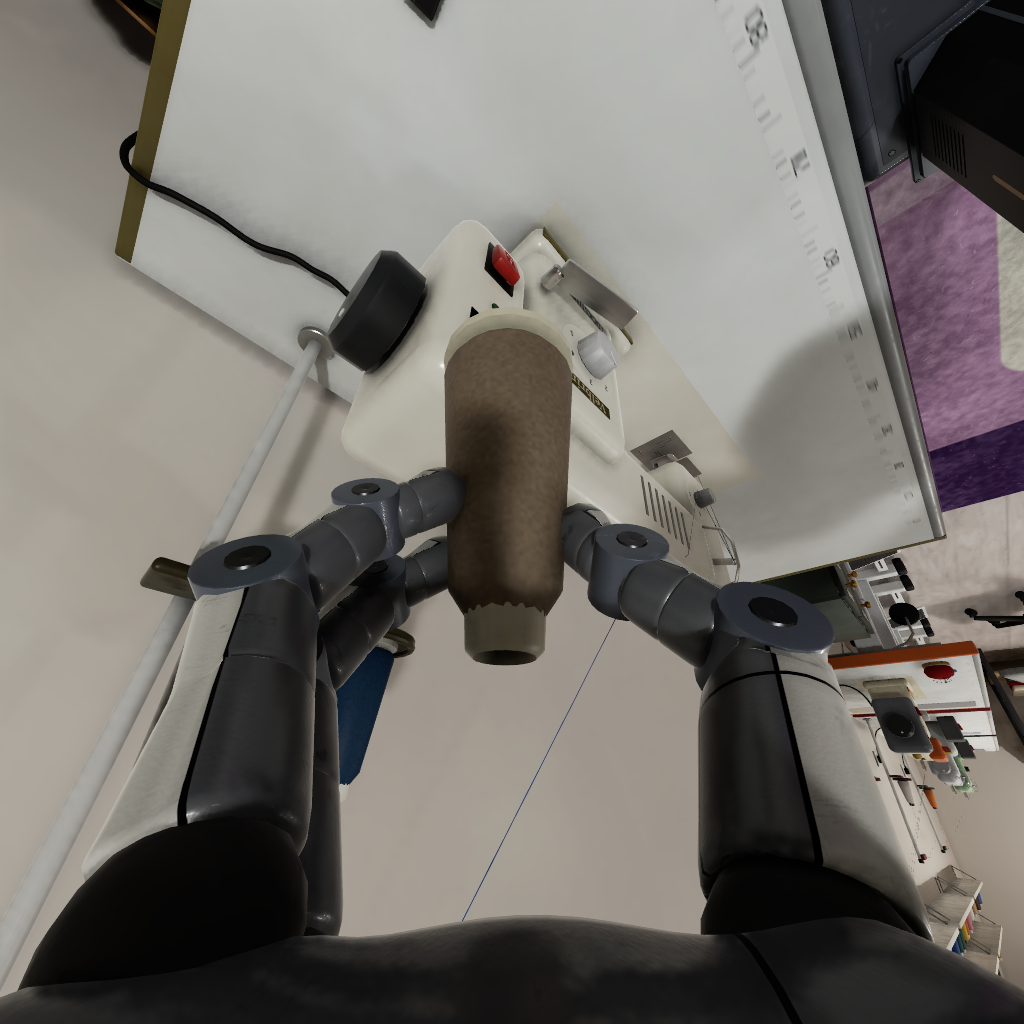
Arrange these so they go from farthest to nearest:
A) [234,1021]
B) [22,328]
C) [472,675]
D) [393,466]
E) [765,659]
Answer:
[472,675] → [22,328] → [393,466] → [765,659] → [234,1021]

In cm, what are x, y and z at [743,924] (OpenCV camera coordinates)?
(2.3, 4.1, 4.2)

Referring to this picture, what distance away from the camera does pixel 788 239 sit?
38.3 centimetres

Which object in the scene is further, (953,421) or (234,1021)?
(953,421)

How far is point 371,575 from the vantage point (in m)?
0.109

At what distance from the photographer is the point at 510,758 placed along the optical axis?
0.581m

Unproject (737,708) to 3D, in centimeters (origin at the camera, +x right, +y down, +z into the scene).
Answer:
(3.4, 2.9, 6.2)

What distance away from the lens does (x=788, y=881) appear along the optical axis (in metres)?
0.043

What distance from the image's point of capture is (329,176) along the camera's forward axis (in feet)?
1.185

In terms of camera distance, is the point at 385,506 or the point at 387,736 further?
the point at 387,736

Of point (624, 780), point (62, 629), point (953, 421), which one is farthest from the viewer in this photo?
point (953, 421)

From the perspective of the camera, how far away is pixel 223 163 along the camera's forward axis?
357 mm

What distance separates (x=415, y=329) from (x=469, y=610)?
203 mm

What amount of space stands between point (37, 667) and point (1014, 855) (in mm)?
5929

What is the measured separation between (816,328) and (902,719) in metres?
1.753

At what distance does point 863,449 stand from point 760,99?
48.8 centimetres

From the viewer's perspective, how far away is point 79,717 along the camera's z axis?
0.311 metres

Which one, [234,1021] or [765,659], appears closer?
[234,1021]

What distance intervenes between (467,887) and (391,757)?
175 millimetres

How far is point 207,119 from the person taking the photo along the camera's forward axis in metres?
0.334

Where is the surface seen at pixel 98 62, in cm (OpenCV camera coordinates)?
(-50.8, -55.2, 51.1)

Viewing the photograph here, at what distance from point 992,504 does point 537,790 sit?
2.565 m

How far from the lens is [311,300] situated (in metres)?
0.456
